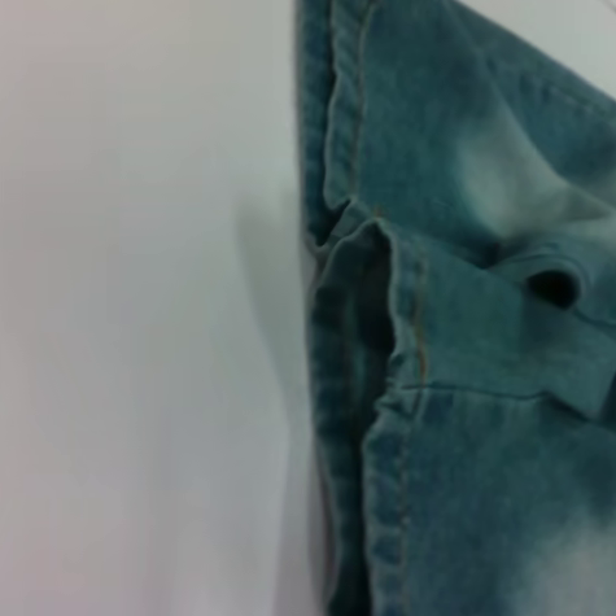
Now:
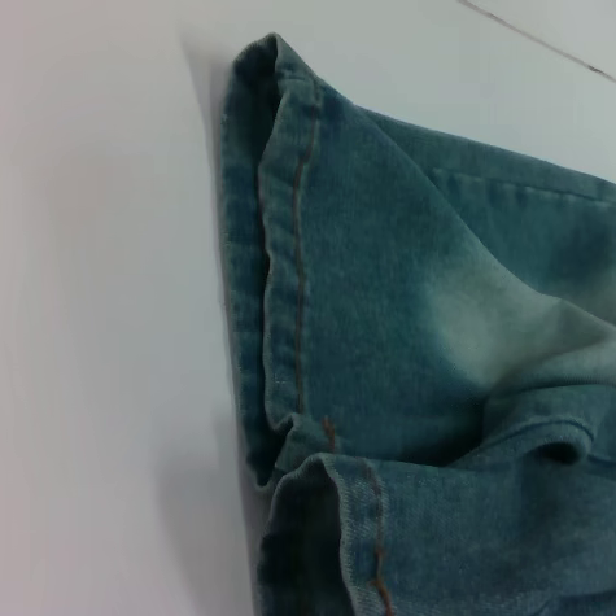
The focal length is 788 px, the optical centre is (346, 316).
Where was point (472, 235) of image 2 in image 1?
[505, 106]
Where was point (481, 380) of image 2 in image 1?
[496, 230]
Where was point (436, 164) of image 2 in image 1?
[479, 42]
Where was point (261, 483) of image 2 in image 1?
[319, 244]
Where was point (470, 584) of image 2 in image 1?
[479, 361]
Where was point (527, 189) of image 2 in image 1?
[552, 89]
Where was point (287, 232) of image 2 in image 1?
[351, 59]
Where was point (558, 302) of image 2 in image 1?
[567, 187]
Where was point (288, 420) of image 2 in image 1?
[345, 200]
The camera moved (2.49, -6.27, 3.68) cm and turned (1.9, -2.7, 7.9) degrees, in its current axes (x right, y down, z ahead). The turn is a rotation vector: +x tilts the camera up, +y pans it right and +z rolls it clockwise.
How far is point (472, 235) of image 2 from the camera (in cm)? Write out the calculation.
Same point in image 1: (505, 106)
Lens distortion: small
With the camera's turn undone = (505, 106) rotated by (-1.9, 2.7, -7.9) degrees = (514, 109)
Parallax in y = 109 − 235 = -126 px
Pixels from centre = 109 − 316 = -207 px
Depth = (focal length × move down − pixels from centre × move ahead) / parallax = (788 × (-6.27) − (-207) × 3.68) / (-126) = (-4940.76 − (-761.76)) / (-126) = -4179 / (-126) = 33.2 cm
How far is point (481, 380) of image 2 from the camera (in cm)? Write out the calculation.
Same point in image 1: (496, 230)
Lens distortion: small
With the camera's turn undone = (496, 230) rotated by (-1.9, 2.7, -7.9) degrees = (523, 233)
Parallax in y = 233 − 380 = -147 px
Pixels from centre = 233 − 316 = -83 px
Depth = (focal length × move down − pixels from centre × move ahead) / parallax = (788 × (-6.27) − (-83) × 3.68) / (-147) = (-4940.76 − (-305.44)) / (-147) = -4635.32 / (-147) = 31.5 cm
